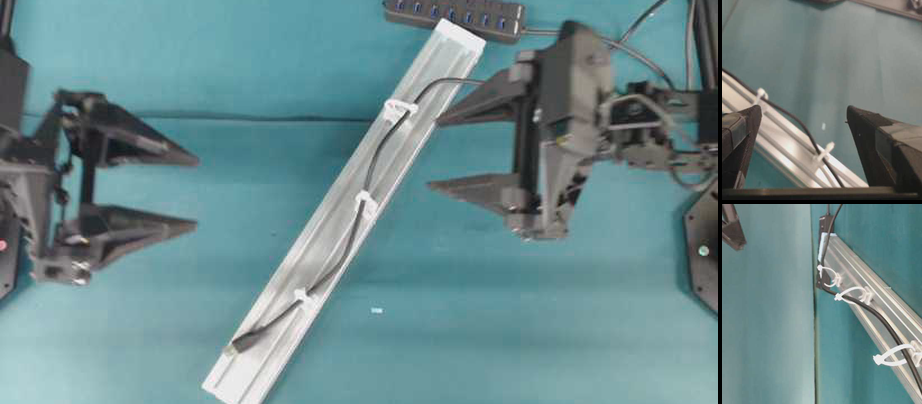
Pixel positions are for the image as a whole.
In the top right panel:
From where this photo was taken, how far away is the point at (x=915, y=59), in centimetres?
62.0 cm
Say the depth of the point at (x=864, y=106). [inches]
19.4 in
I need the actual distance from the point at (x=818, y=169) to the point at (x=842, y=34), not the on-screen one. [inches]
13.6 in
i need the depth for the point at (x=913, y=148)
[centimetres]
9.5 cm
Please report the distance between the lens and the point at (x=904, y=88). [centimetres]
55.1 cm
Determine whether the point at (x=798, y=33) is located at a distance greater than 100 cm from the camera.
No
